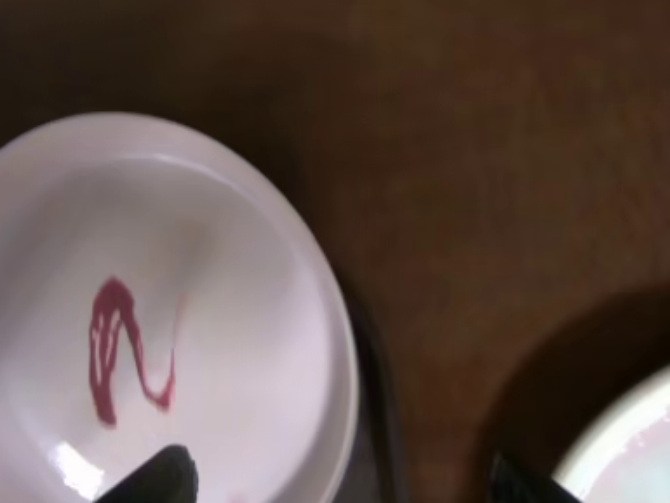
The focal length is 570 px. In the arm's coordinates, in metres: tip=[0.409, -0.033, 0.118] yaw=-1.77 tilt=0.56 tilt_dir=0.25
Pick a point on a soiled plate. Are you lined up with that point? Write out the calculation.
Soiled plate: at (136, 331)
Going straight down, the gripper lands at: (425, 381)
Offset right in the picture: about -0.116 m
Offset up in the picture: about 0.018 m
Picture right, in the arm's axes = (cos(yaw), sin(yaw)) = (cos(-1.77), sin(-1.77)) = (-0.198, -0.980)
Picture up, in the arm's axes = (-sin(yaw), cos(yaw)) = (0.980, -0.198)
Move = offset right * picture right + offset up * picture up = -0.116 * (-0.198, -0.980) + 0.018 * (0.980, -0.198) = (0.041, 0.110) m
Target = tip + move = (0.409, -0.033) + (0.041, 0.110) = (0.450, 0.077) m
Distance to move = sqrt(0.041^2 + 0.110^2) = 0.117 m
Lined up (within 0.02 m)? 0.117 >= 0.02, so no
